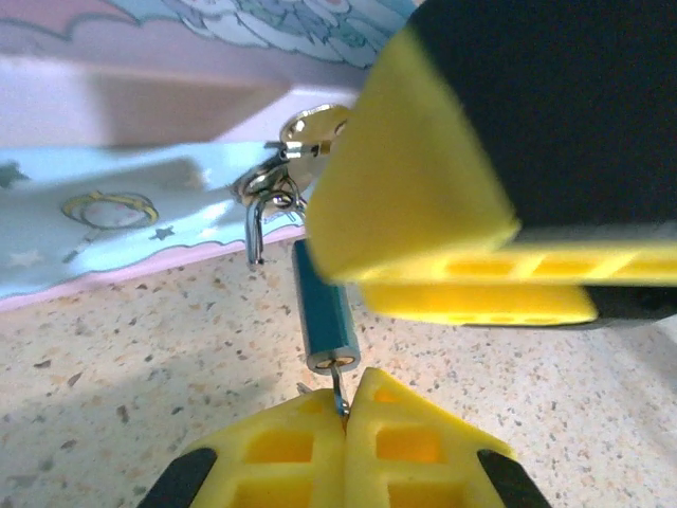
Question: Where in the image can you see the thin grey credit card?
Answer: no thin grey credit card in view

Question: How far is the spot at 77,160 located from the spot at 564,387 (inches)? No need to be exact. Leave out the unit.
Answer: 9

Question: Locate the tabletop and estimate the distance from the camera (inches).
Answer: 128,361, 4 inches

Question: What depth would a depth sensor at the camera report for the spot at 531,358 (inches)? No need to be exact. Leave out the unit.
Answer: 8

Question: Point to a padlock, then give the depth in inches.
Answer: 326,319, 3 inches

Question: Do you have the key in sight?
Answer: yes

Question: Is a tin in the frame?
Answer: yes

